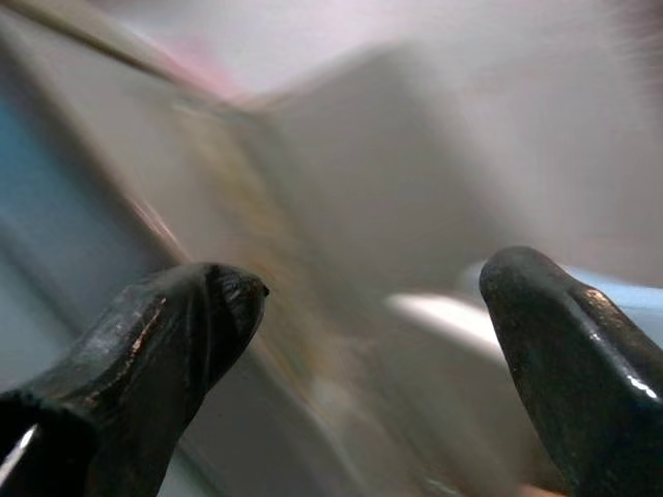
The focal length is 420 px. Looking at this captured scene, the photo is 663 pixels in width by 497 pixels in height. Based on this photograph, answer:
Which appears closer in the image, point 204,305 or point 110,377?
point 110,377

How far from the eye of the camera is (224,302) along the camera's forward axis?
9.3cm

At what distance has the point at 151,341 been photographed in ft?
0.218

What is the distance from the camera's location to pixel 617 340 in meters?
0.061

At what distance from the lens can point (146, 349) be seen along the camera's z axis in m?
0.065

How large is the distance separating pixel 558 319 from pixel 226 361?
0.070m

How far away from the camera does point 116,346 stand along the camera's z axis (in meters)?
0.061

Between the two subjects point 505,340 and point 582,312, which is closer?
point 582,312

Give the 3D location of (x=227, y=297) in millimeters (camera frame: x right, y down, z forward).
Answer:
(-22, 11, 94)

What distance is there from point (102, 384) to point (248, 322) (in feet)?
0.147

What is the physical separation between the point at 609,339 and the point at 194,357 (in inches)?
2.80

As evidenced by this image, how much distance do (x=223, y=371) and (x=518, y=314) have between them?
0.067 meters

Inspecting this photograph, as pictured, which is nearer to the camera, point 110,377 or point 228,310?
point 110,377

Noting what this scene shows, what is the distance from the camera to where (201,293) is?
3.21 inches

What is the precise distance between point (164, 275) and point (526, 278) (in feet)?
0.233

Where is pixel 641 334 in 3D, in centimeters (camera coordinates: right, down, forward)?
(4.8, 1.3, 6.2)

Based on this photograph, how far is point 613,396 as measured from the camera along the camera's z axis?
60 mm

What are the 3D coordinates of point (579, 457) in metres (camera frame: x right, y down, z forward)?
(0.042, 0.035, 0.068)

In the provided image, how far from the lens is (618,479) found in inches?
2.40

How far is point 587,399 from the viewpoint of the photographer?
2.59 inches
